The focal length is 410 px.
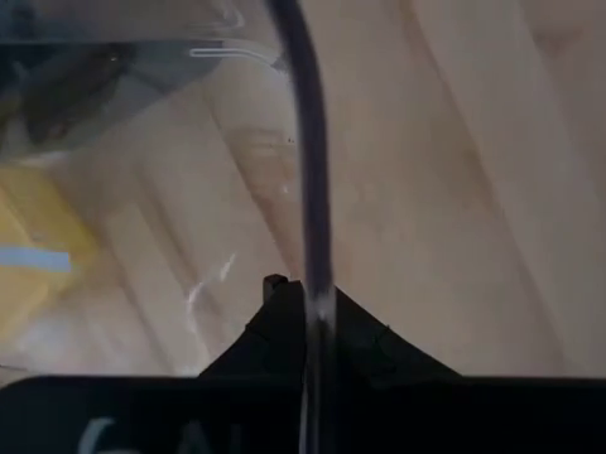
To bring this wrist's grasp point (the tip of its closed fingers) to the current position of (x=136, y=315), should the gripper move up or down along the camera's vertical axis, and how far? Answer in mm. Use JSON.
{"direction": "down", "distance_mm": 54}

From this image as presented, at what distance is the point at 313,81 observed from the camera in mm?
256

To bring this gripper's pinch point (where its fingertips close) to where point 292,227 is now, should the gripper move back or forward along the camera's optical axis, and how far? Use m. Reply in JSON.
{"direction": "forward", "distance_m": 0.170}

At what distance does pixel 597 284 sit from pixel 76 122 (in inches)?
14.49

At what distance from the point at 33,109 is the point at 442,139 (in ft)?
0.996

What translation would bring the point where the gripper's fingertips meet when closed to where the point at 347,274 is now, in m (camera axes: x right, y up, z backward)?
(0.027, -0.012, -0.167)

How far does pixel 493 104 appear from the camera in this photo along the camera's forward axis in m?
0.234

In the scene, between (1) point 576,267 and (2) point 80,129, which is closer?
(1) point 576,267

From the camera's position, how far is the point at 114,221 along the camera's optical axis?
1.045 feet

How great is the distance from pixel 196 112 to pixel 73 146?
115mm

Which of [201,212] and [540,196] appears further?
[201,212]

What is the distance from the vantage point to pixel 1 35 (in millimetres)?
292

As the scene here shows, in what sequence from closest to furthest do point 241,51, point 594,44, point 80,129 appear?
point 594,44, point 241,51, point 80,129

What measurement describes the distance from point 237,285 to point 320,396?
8.68 inches

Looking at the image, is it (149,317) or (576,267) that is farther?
(149,317)

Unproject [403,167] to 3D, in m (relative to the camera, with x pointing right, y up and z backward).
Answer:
(0.060, 0.036, -0.253)

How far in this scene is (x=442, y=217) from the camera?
25.4 cm

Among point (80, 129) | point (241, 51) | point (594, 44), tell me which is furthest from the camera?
point (80, 129)

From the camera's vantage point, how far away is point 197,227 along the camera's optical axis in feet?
0.981

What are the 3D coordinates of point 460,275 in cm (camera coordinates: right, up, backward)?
(9.6, -3.0, -25.8)

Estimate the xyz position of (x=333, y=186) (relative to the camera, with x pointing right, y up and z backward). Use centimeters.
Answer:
(1.9, 2.6, -26.6)

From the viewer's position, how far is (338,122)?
257 millimetres

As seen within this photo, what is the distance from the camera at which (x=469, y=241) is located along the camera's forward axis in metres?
0.252

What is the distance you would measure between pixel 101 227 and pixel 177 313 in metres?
0.094

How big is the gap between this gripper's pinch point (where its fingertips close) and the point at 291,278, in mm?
179

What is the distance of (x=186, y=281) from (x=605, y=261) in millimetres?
269

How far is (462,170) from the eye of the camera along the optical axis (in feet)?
0.805
